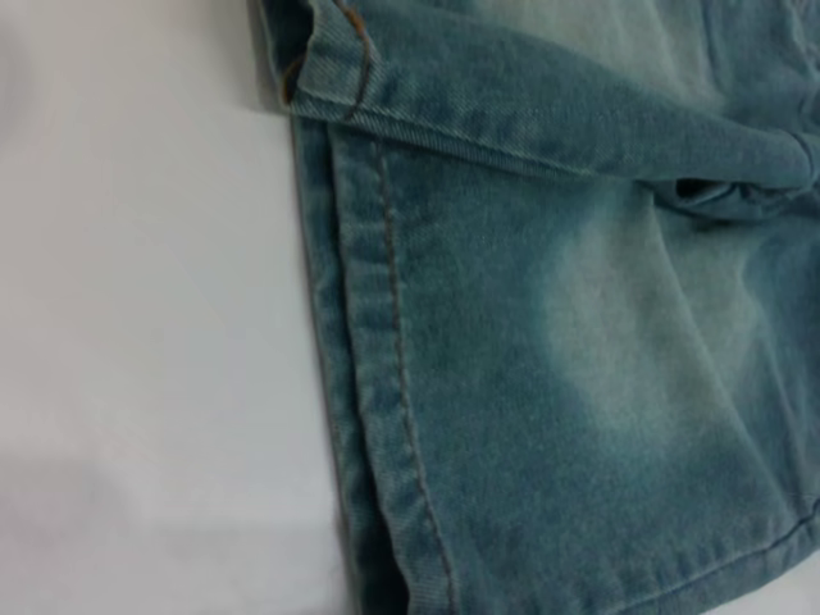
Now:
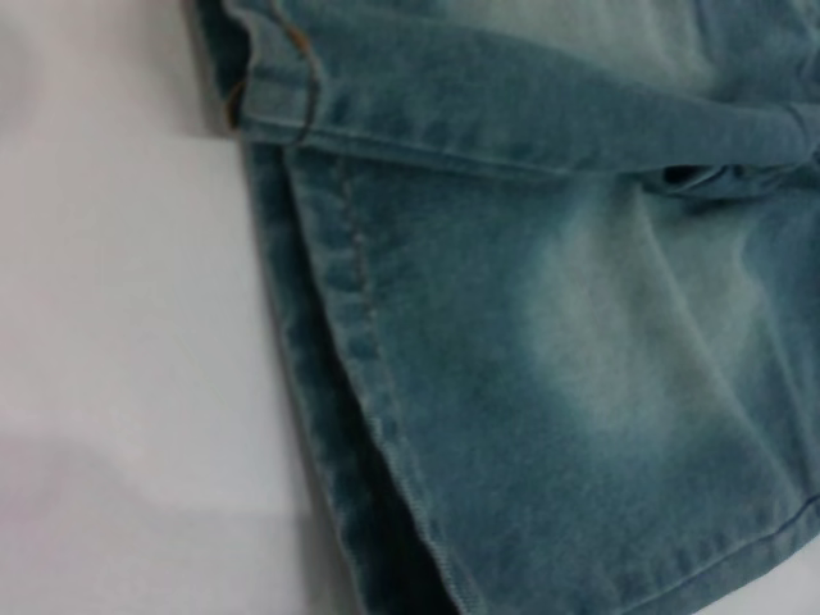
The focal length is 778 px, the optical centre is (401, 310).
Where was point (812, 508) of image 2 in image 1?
[804, 528]
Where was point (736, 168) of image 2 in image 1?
[743, 188]
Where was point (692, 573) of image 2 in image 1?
[691, 577]
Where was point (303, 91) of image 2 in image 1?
[356, 70]
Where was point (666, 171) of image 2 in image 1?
[678, 184]
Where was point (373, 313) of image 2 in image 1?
[400, 285]
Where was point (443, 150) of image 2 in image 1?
[479, 140]
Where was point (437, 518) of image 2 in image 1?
[456, 491]
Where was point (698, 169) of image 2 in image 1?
[709, 185]
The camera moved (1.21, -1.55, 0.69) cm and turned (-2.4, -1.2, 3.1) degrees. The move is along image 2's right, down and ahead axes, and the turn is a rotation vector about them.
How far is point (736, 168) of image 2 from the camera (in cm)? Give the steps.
Same point in image 1: (743, 188)
Lens distortion: small
Corrected for the turn = (743, 188) rotated by (2.4, 1.2, -3.1) degrees = (757, 134)
Parallax in y = 134 − 168 = -34 px
Pixels from centre = 134 − 310 = -176 px
Depth = (focal length × move down − pixels from centre × move ahead) / parallax = (778 × (-1.55) − (-176) × 0.69) / (-34) = (-1205.9 − (-121.44)) / (-34) = -1084.46 / (-34) = 31.9 cm
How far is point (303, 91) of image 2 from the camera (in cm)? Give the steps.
Same point in image 1: (356, 70)
Lens distortion: small
Corrected for the turn = (356, 70) rotated by (2.4, 1.2, -3.1) degrees = (358, 37)
Parallax in x = 358 − 303 = 55 px
Pixels from centre = 358 − 401 = -43 px
Depth = (focal length × move right − pixels from centre × move ahead) / parallax = (778 × 1.21 − (-43) × 0.69) / 55 = (941.38 − (-29.67)) / 55 = 971.05 / 55 = 17.7 cm
